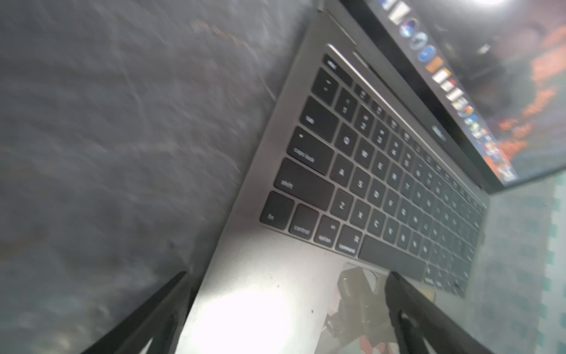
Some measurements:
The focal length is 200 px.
from the fingertips, is the laptop under 4.5 in away
(Y/N)
Answer: N
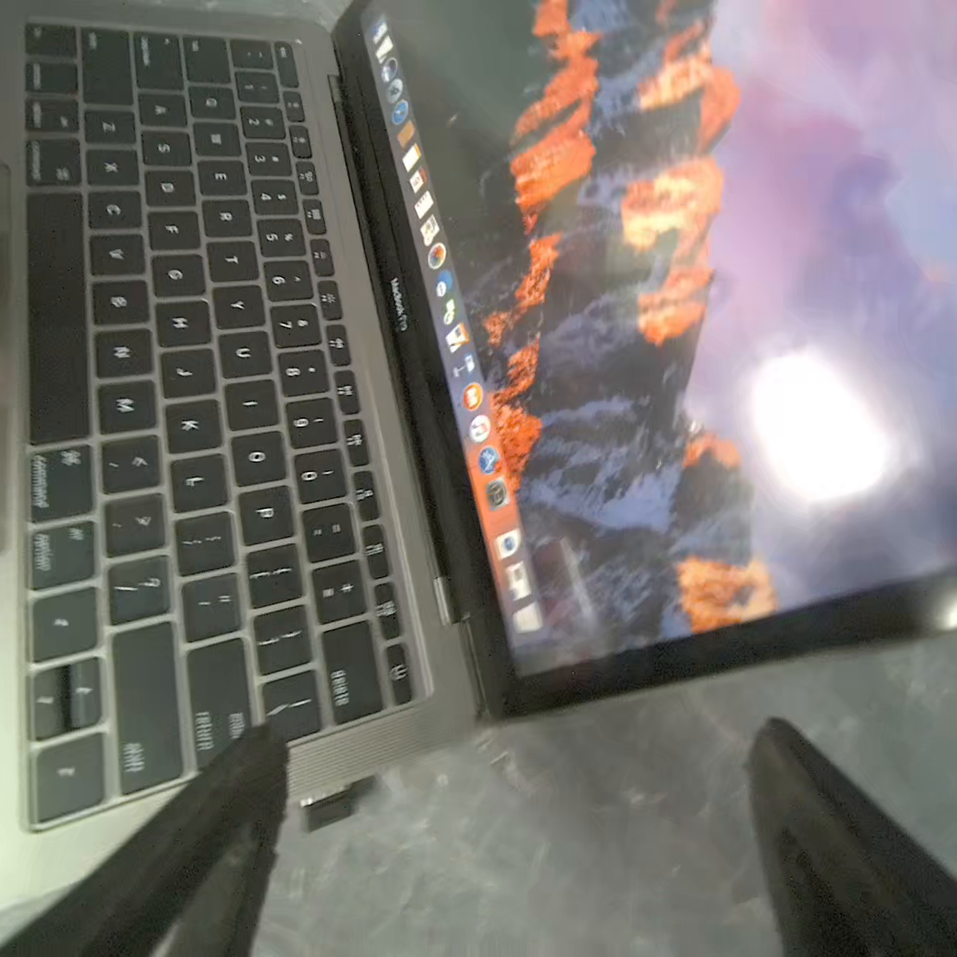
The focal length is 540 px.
from the fingertips, is the laptop under 3 in away
(Y/N)
Answer: N
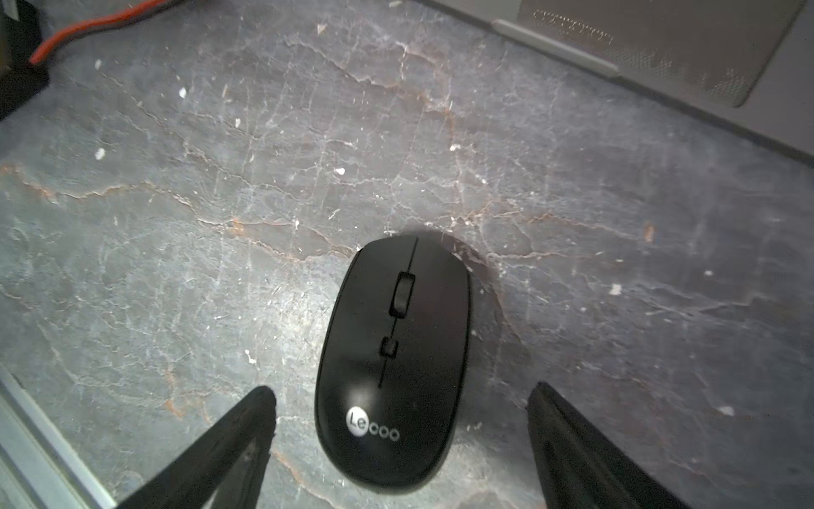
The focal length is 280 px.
from the fingertips, is the black mouse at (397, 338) under 0.43 in away
(Y/N)
Answer: N
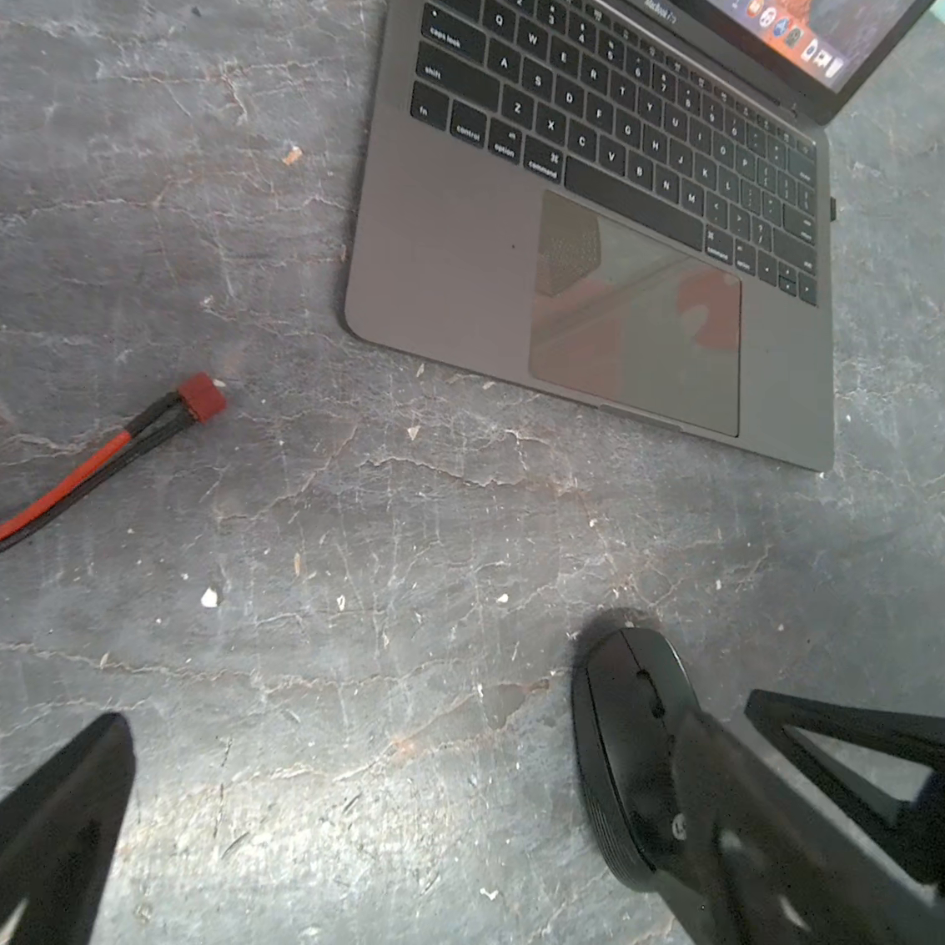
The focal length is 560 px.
from the fingertips, is the red-tipped plug under 10 in away
(Y/N)
Answer: Y
